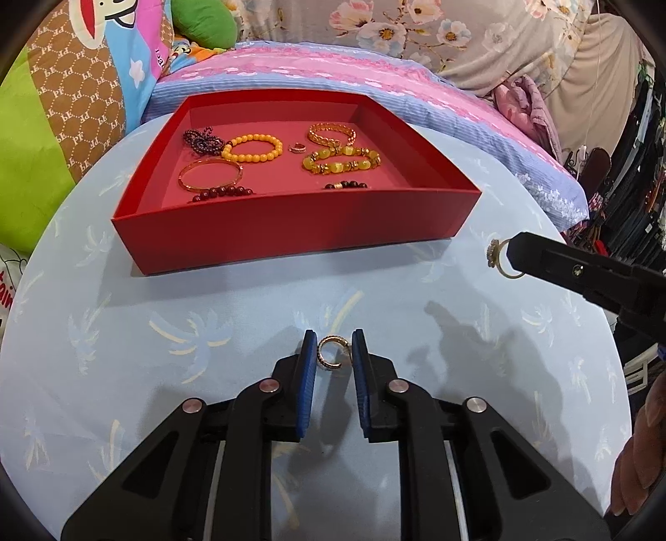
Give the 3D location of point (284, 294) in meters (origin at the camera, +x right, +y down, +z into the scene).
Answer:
(-0.028, 0.014, 0.146)

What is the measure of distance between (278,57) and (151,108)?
1.321 feet

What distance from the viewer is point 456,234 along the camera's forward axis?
19.9 centimetres

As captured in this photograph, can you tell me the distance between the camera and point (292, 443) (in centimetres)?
9.9

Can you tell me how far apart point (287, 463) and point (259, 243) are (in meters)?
0.12

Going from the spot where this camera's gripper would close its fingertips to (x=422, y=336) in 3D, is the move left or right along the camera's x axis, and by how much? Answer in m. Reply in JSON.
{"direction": "right", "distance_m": 0.054}

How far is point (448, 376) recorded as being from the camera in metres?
0.13

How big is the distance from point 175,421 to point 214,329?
0.07 m

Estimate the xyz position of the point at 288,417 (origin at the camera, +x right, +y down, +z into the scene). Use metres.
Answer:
(-0.014, 0.045, 0.069)

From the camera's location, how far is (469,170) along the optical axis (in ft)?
1.01

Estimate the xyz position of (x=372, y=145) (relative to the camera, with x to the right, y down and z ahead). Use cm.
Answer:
(4.8, -15.4, 28.7)

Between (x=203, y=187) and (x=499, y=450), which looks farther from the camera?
(x=203, y=187)

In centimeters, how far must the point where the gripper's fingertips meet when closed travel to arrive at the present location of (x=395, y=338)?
3.8

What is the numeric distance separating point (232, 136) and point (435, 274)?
0.26 meters

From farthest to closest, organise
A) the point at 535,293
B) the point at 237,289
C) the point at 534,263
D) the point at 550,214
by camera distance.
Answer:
the point at 550,214 > the point at 535,293 > the point at 237,289 > the point at 534,263

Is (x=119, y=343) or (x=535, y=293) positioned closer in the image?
(x=119, y=343)

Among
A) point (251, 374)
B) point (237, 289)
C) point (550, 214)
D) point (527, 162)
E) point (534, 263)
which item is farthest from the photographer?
point (550, 214)

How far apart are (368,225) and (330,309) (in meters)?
0.06

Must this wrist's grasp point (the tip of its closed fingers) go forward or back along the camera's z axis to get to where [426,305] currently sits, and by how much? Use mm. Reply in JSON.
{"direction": "forward", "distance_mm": 28}

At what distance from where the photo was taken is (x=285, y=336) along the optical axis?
0.431 feet

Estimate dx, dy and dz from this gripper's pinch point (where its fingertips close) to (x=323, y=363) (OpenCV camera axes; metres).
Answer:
(-0.005, 0.012, -0.006)

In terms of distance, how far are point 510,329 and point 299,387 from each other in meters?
0.17

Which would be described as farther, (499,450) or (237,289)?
(237,289)

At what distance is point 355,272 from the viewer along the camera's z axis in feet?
0.54

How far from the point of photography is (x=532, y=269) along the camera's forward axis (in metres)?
0.09

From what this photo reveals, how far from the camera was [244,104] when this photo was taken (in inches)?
10.27

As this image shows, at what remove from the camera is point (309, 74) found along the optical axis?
0.40 m
